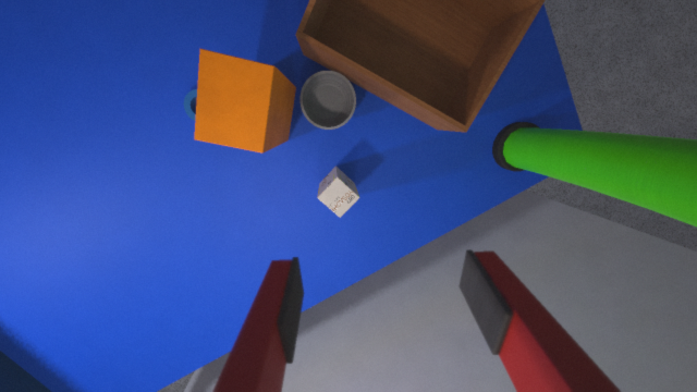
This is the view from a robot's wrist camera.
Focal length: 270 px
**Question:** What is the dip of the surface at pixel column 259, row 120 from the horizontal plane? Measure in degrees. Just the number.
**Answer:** 0

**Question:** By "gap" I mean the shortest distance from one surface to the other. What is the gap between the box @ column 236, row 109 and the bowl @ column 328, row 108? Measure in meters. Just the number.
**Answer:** 0.014

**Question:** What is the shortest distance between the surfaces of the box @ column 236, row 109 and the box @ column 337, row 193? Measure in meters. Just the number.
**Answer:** 0.093

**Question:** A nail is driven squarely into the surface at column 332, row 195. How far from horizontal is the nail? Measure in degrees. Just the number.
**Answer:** 90

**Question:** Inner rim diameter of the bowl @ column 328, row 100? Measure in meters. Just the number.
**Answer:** 0.080

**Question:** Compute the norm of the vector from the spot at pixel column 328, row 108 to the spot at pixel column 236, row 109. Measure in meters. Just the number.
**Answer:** 0.208

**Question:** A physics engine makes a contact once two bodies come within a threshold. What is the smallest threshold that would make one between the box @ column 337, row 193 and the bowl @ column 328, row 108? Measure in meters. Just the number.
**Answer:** 0.067

